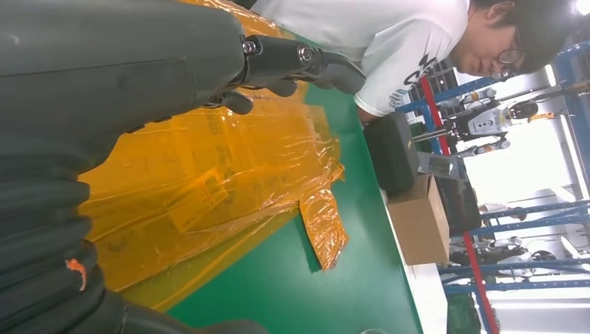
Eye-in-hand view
Looking at pixel (241, 313) and pixel (395, 163), what sits nearer the lens is pixel (241, 313).
